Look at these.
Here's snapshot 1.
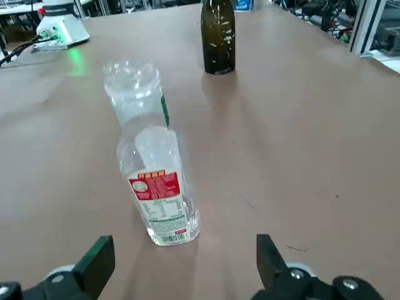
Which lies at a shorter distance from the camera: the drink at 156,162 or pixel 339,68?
Going with the drink at 156,162.

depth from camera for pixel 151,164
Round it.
The camera is 20 cm from pixel 151,164.

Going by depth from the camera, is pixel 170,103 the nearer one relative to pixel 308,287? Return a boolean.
False

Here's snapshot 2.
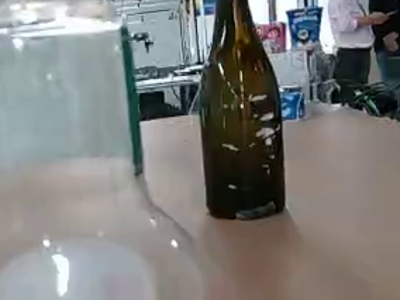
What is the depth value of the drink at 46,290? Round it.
It's about 9 cm away.

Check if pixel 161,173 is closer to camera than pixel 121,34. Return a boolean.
False

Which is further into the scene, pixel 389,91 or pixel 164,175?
Looks like pixel 389,91.

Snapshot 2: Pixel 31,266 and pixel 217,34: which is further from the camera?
I think pixel 217,34.

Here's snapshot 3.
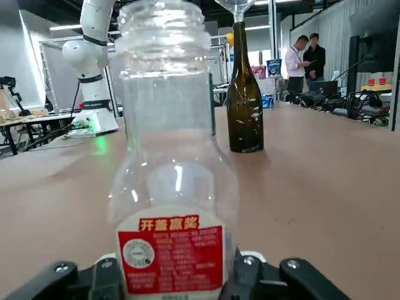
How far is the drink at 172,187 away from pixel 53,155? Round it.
They're about 84 cm apart.

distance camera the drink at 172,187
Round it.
I'd estimate 9 cm.

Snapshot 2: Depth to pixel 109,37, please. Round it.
Somewhere near 10 cm.

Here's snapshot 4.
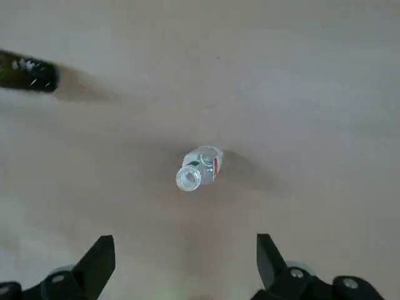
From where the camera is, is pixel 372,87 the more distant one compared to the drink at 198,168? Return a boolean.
True

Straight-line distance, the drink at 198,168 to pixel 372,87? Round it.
About 39 cm.

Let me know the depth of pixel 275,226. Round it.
Looks like 57 cm.

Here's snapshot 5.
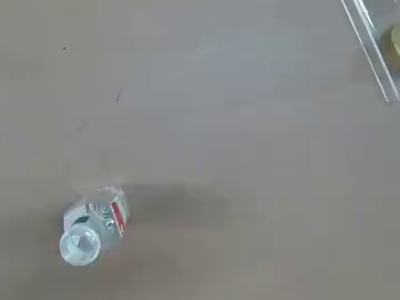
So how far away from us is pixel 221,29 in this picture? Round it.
Looks like 61 cm.

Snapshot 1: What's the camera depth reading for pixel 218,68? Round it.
Pixel 218,68 sits about 63 cm away.

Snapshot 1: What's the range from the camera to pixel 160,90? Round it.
Depth: 18 cm.

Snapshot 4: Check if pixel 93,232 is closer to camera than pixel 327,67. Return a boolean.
False

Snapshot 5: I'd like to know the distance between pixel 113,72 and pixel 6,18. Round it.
That's roughly 17 cm.

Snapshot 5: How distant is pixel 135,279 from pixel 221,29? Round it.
Somewhere around 38 cm.

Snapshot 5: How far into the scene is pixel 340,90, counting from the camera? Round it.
Approximately 62 cm.

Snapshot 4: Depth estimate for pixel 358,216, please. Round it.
About 52 cm from the camera.

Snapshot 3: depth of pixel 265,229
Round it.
28 cm.

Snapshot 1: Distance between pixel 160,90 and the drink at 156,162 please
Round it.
Around 6 cm.

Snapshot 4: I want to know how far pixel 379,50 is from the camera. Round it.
About 47 cm.

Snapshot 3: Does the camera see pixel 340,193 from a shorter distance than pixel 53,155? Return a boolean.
True

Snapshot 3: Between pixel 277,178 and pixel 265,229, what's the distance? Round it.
That's roughly 15 cm.

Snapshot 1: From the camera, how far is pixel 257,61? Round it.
69 cm from the camera.

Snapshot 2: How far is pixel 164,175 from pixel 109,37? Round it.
Around 76 cm, point to point.

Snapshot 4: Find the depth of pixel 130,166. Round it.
64 cm.

